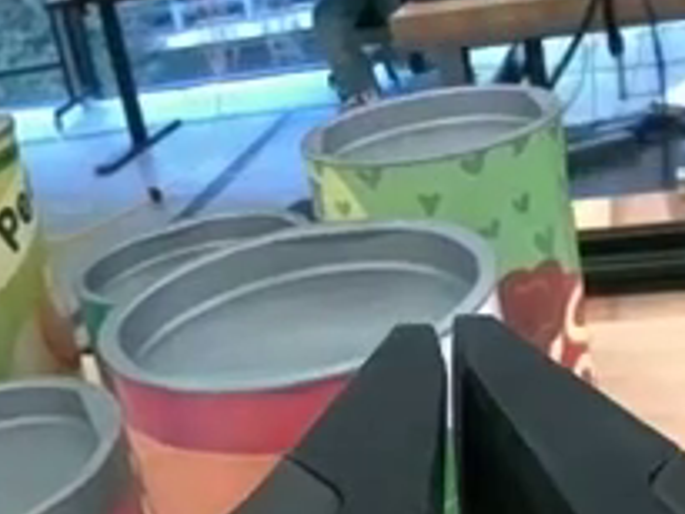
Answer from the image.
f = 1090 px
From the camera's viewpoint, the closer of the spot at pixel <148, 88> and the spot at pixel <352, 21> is the spot at pixel <352, 21>.
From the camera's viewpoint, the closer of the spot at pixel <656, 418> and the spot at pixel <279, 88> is the spot at pixel <656, 418>.
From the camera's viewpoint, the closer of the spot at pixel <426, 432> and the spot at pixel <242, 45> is the spot at pixel <426, 432>.
